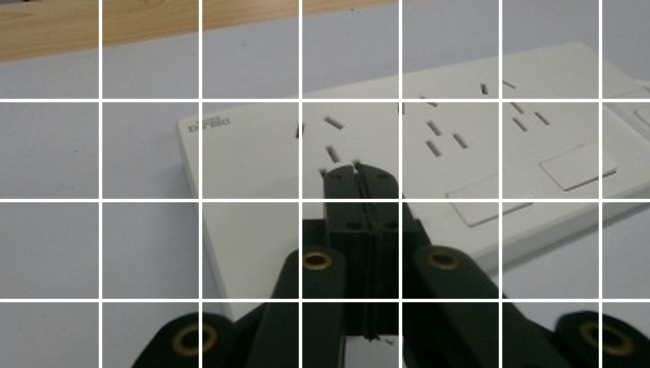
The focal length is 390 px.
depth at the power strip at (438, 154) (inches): 5.7
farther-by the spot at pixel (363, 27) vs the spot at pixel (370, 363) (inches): 4.7
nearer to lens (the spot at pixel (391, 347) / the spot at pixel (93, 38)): spot at pixel (391, 347)
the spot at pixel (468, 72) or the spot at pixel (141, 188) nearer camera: spot at pixel (141, 188)
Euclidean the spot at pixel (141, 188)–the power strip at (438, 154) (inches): 4.5
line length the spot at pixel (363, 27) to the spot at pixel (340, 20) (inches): 0.6
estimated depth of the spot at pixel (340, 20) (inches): 9.3
